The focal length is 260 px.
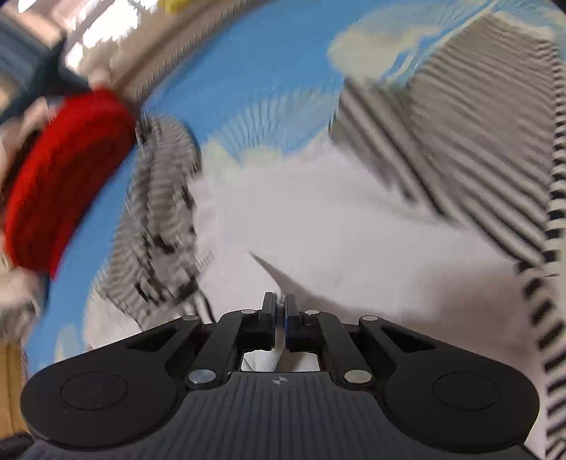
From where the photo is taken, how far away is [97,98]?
0.53m

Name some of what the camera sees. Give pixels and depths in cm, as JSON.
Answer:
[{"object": "hood", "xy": [155, 212], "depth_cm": 31.8}, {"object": "red blanket", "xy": [59, 176], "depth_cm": 46.6}]

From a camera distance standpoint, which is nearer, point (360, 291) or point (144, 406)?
point (144, 406)

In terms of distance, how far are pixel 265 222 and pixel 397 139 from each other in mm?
136

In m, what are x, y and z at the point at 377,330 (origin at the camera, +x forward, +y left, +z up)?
(0.081, -0.032, -0.030)

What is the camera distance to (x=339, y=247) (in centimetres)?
19.6

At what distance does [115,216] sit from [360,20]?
0.57m

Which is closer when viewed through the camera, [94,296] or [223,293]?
[223,293]

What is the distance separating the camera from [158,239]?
0.30 meters

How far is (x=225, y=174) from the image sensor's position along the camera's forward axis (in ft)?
1.00

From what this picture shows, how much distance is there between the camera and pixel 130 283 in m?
0.31

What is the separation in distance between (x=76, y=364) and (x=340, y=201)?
202mm

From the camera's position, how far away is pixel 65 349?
1.363 ft

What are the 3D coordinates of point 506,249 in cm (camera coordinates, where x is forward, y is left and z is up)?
(12.7, -14.9, -0.7)

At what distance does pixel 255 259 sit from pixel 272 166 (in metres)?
0.10

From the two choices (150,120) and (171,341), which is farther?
(150,120)

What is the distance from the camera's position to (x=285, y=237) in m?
0.23

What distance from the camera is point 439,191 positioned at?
16.3 cm
